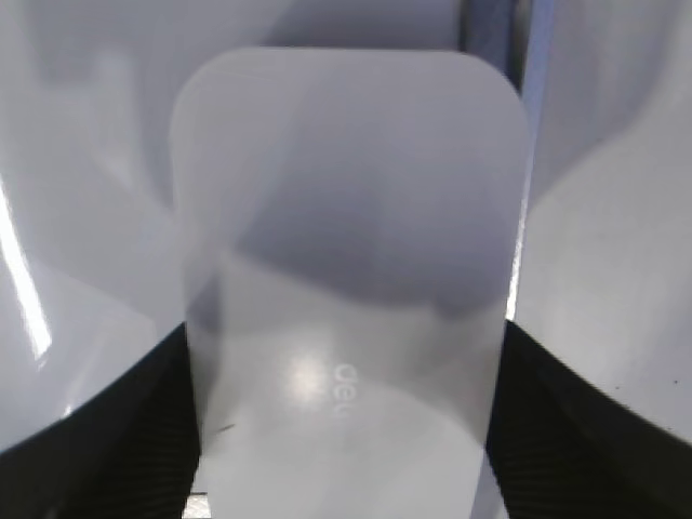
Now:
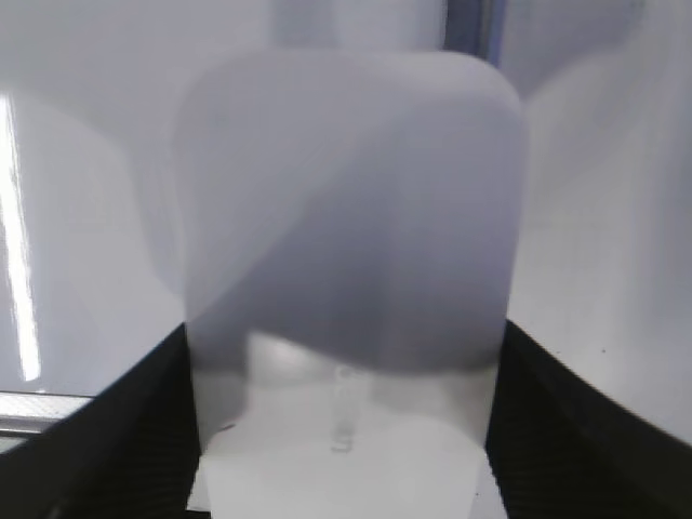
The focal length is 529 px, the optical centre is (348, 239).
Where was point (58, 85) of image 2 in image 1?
out of view
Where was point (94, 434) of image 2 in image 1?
on the gripper
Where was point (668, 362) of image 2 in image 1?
out of view
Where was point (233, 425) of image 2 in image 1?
moved
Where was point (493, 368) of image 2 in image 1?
on the gripper
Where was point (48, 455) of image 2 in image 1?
on the gripper
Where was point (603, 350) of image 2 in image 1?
[678, 384]
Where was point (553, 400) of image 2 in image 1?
on the gripper
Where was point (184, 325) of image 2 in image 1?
on the gripper
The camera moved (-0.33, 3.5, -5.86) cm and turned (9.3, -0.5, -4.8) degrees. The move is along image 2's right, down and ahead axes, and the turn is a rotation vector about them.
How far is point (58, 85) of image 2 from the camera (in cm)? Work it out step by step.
In image 1: out of view, so can't triangulate
Depth ≈ 18.2 cm
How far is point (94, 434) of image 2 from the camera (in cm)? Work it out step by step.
In image 1: it moves with the camera, so can't triangulate
Depth ≈ 7.5 cm
